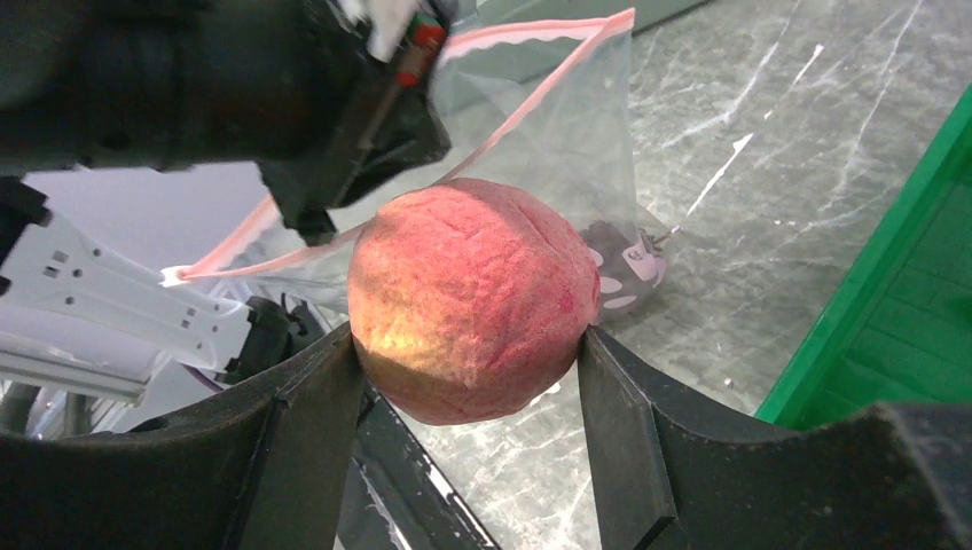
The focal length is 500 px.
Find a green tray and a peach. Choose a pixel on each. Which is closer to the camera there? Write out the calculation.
Green tray: at (885, 350), depth: about 34.7 cm
Peach: at (473, 281), depth: about 11.9 cm
Depths: 11.9 < 34.7
Closer to the camera: peach
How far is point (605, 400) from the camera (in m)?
0.109
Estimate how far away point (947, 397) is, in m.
0.322
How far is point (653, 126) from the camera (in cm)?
52.2
